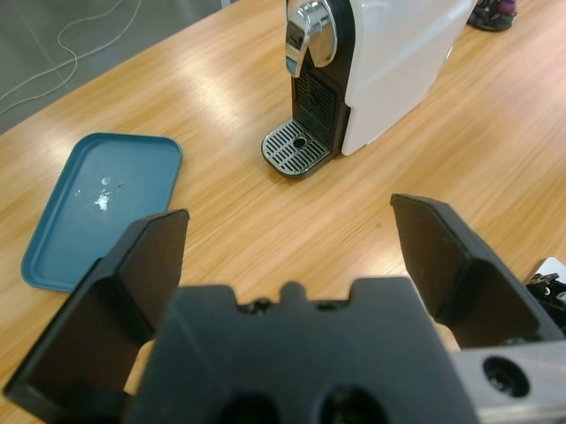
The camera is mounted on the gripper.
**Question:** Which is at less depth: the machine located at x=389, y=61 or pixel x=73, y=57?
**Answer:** The machine located at x=389, y=61 sits closer.

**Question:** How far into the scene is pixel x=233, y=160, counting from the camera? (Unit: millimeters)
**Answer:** It's roughly 396 mm from the lens.

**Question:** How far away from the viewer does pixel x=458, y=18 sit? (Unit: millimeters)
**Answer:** I'd estimate 290 mm.

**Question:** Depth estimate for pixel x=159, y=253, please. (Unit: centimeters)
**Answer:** Somewhere near 9.3 cm.

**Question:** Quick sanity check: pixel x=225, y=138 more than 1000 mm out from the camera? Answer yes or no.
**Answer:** no

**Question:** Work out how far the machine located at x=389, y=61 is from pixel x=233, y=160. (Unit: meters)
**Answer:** 0.236 m

